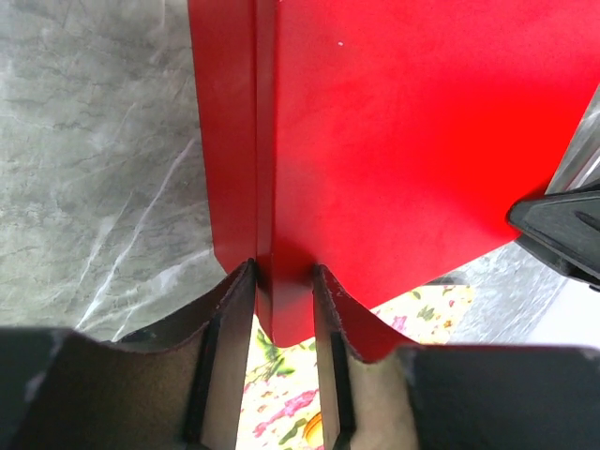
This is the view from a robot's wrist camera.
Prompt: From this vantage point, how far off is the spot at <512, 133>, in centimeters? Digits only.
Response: 17.2

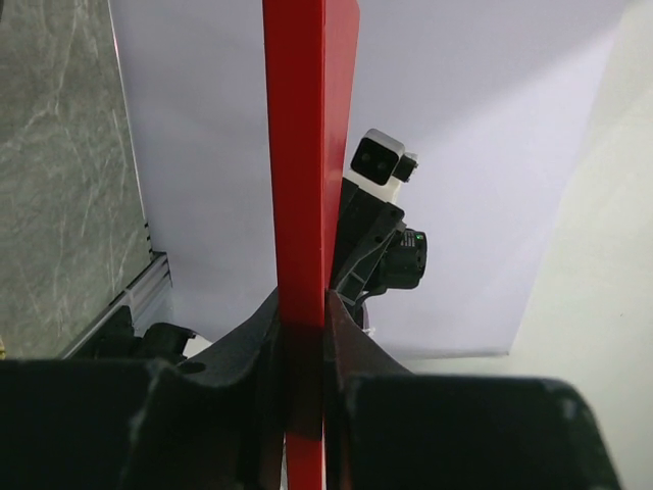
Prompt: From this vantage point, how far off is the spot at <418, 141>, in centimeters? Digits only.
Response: 79.0

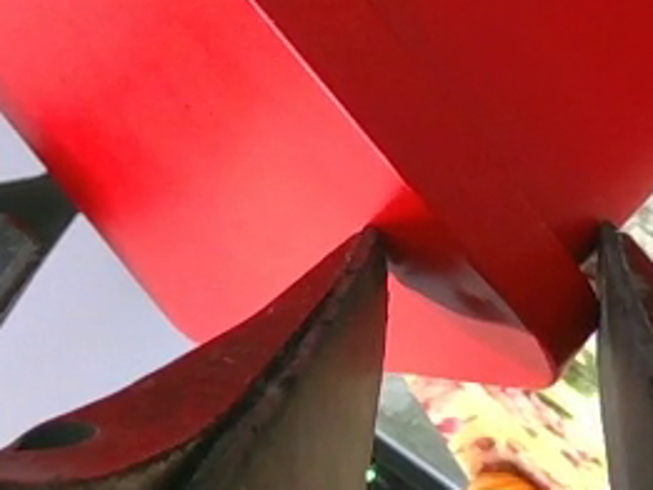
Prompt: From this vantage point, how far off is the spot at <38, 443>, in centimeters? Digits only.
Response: 7.9

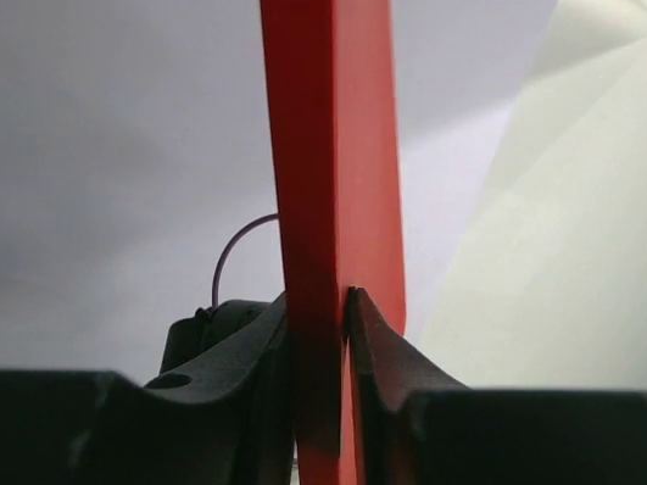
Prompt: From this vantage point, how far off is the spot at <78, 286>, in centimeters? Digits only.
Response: 79.5

